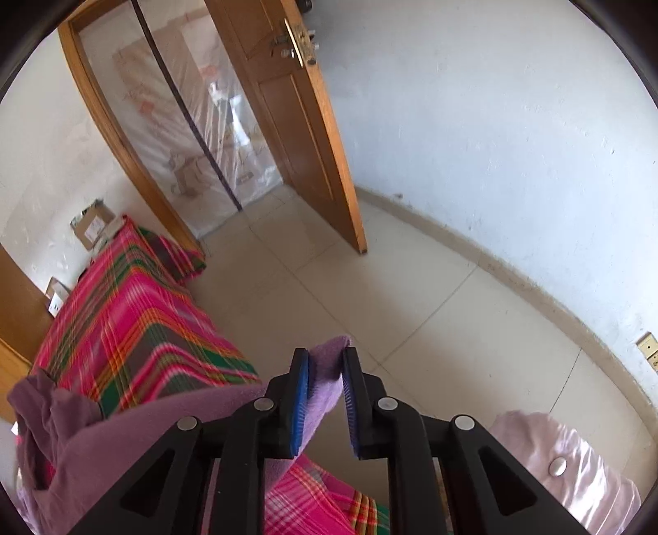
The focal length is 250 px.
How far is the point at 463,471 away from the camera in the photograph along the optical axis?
0.150ft

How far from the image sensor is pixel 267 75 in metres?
0.776

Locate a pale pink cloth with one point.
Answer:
(567, 457)

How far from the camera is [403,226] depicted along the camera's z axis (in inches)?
45.91

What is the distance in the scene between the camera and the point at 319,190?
1155 millimetres

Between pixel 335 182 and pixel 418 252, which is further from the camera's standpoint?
pixel 418 252

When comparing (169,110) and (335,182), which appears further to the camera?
(169,110)

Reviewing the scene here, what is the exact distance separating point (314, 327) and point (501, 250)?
2.590 feet

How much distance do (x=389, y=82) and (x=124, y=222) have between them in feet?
4.296

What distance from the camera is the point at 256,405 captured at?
0.242 ft

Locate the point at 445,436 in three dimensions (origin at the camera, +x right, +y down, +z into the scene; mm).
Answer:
(37, 46, 63)

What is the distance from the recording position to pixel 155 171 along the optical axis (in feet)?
3.914

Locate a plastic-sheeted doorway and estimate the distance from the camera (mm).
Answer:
(185, 123), 1152 mm

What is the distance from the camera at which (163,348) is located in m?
0.189

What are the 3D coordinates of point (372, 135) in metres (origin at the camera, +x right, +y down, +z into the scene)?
(0.210, -0.696, 0.982)

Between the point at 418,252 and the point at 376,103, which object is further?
the point at 418,252

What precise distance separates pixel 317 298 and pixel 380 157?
2.361 ft

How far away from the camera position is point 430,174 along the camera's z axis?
2.830 ft

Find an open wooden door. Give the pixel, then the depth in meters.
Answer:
[296,115], 0.828 meters

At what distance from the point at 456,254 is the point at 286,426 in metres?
1.098
